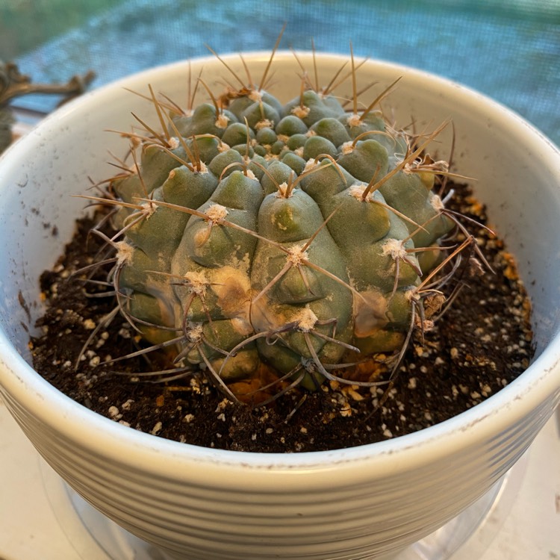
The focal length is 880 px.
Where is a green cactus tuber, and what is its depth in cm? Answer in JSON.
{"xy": [278, 236], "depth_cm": 19.8}
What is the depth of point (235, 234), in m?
0.203
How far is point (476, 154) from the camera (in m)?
0.283
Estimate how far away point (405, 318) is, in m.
0.215
